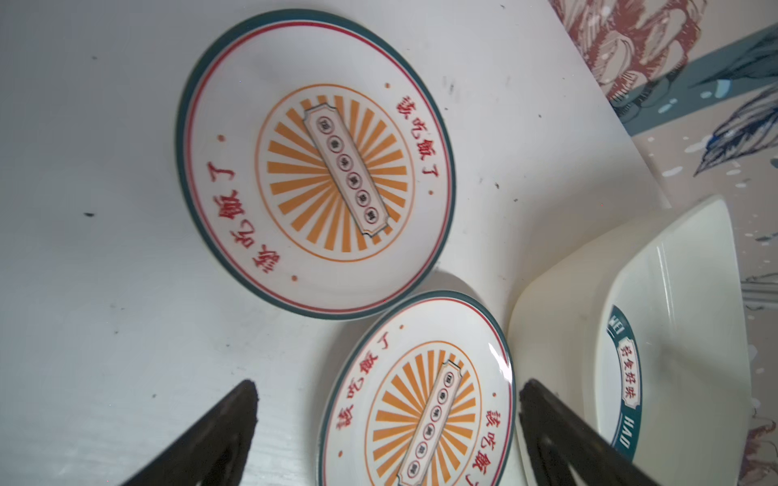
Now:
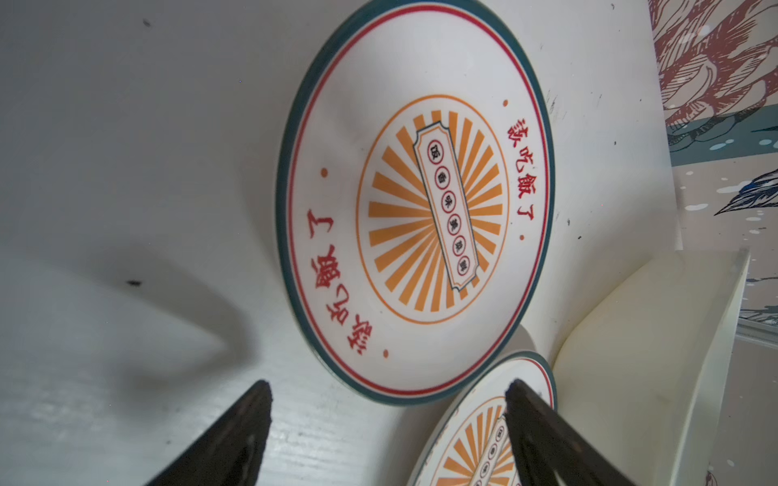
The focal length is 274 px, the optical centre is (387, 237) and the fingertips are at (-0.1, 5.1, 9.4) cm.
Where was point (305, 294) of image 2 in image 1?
[208, 219]
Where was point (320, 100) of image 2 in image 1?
[209, 88]
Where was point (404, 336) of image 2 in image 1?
[314, 268]
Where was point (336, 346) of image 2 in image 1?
[242, 263]
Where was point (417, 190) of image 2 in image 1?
[311, 154]
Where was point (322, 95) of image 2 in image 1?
[210, 85]
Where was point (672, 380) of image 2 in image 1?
[589, 299]
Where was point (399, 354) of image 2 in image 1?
[308, 280]
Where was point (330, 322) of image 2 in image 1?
[235, 244]
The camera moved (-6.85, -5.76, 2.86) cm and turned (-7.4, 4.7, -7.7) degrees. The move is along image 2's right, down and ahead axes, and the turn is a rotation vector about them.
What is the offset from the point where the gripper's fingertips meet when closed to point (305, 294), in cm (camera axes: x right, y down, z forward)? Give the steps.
Match in image 1: (208, 219)
Lens distortion: small
With the camera's turn undone = (208, 219) rotated by (7.4, -4.7, 7.7) degrees = (176, 153)
Parallax in y = 153 - 294 = -141 px
Pixels from centre = 153 - 237 = -84 px
Depth = (focal length × move down - pixels from centre × move ahead) / parallax = (274 × (-5.76) - (-84) × 2.86) / (-141) = (-1578.24 - (-240.24)) / (-141) = -1338 / (-141) = 9.5 cm
Right of the camera = (x - centre x) × depth / focal length = (305 - 387) × 9.5 / 274 = -2.8 cm
Down from the camera = (y - centre y) × depth / focal length = (294 - 237) × 9.5 / 274 = 2.0 cm
Offset = (right, down, depth) - fingertips = (-2.8, 2.0, 9.5) - (-0.1, 5.1, 9.4) = (-2.7, -3.1, 0.1) cm
Between the fingers? no
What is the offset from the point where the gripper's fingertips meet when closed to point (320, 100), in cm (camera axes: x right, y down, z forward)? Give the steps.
Match in image 1: (209, 88)
Lens distortion: small
With the camera's turn undone = (209, 88) rotated by (7.4, -4.7, 7.7) degrees = (184, -2)
Parallax in x = 184 - 320 = -136 px
Pixels from centre = 184 - 387 = -203 px
Depth = (focal length × move right - pixels from centre × move ahead) / parallax = (274 × (-6.85) - (-203) × 2.86) / (-136) = (-1876.9 - (-580.58)) / (-136) = -1296.32 / (-136) = 9.5 cm
Right of the camera ≈ -2.3 cm
Down from the camera ≈ -4.5 cm
Offset = (right, down, depth) - fingertips = (-2.3, -4.5, 9.5) - (-0.1, 5.1, 9.4) = (-2.2, -9.6, 0.1) cm
Between the fingers? no
